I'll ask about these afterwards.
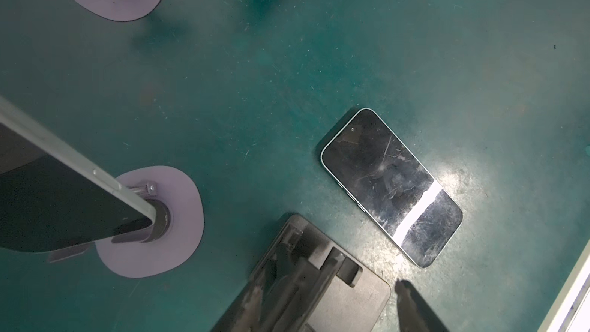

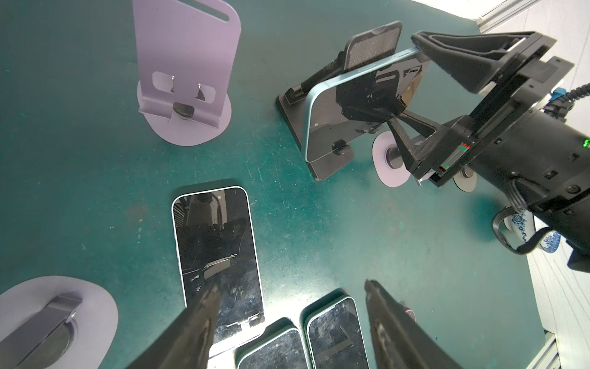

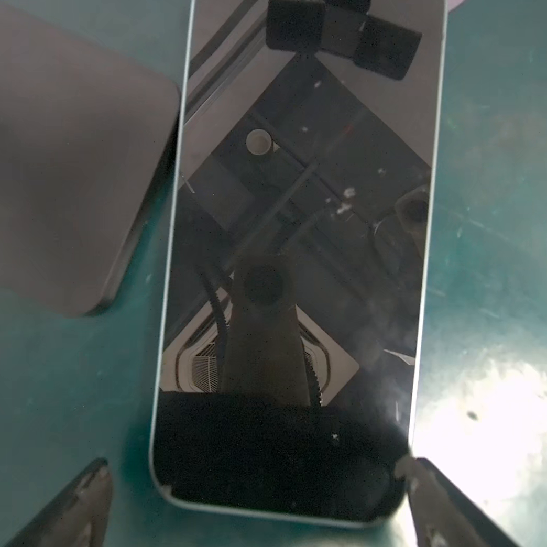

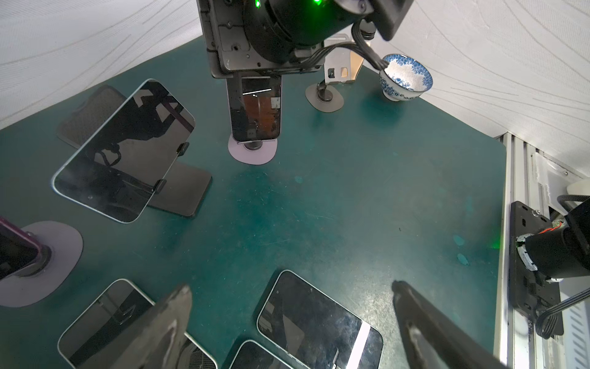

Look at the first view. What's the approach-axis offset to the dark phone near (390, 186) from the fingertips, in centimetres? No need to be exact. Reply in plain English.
That'd be 14 cm.
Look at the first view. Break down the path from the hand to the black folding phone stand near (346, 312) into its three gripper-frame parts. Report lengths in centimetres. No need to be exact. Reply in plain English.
2 cm to the right, 13 cm down and 8 cm forward, gripper frame.
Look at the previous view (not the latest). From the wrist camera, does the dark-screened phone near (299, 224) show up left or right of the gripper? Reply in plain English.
That's right.
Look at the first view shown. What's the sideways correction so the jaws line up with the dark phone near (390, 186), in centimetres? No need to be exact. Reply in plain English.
6 cm to the right, more or less.
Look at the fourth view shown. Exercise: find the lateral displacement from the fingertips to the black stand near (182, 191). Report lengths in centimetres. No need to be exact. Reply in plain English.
My estimate is 15 cm to the left.
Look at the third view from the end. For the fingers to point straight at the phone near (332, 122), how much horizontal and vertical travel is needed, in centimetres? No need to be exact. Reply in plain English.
Shift it 4 cm to the right and 5 cm up.
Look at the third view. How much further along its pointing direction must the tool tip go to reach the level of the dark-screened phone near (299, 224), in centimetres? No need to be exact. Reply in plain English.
The dark-screened phone near (299, 224) is 4 cm ahead.
